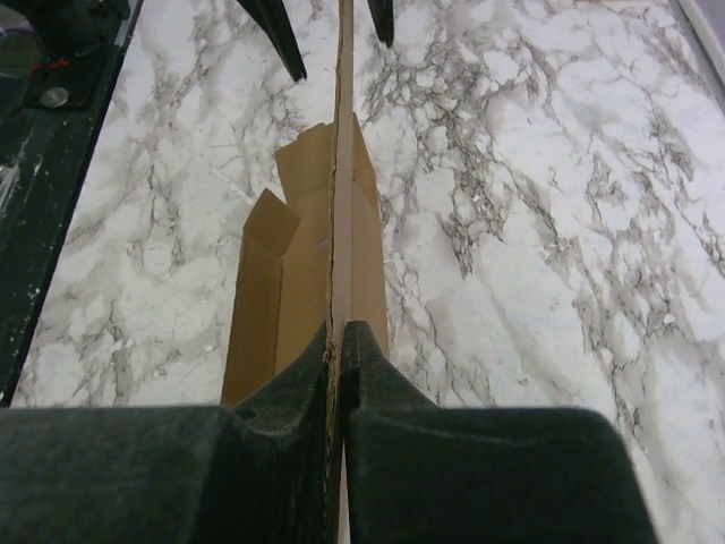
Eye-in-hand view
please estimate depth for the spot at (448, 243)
approx. 42.5 cm
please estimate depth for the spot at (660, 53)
approx. 55.1 cm
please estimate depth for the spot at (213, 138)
approx. 47.6 cm
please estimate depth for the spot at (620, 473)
approx. 3.2 cm
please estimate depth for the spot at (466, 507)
approx. 3.0 cm
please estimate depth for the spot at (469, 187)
approx. 45.3 cm
